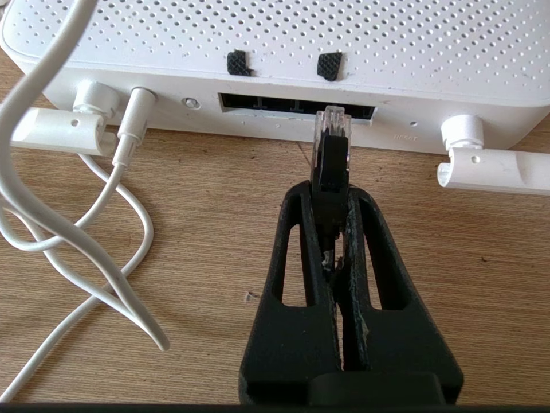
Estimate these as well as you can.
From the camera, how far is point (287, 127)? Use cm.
The z-distance from the camera to point (287, 127) is 15.4 cm.
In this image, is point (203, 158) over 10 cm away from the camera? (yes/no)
Yes.
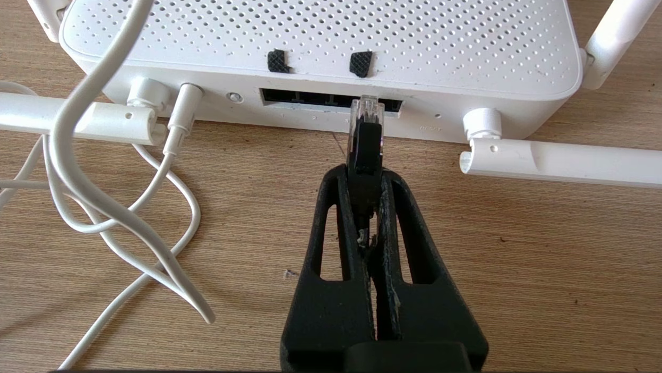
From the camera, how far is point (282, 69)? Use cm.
The z-distance from the camera to point (282, 69) is 13.6 cm.
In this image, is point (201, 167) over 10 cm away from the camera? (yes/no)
Yes.
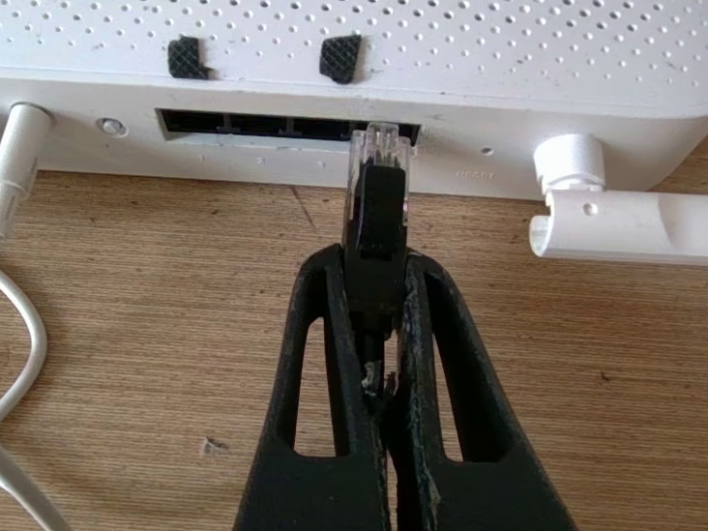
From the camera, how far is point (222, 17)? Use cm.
The z-distance from the camera to point (222, 17) is 14.0 cm.
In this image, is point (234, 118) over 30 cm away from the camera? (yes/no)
No.
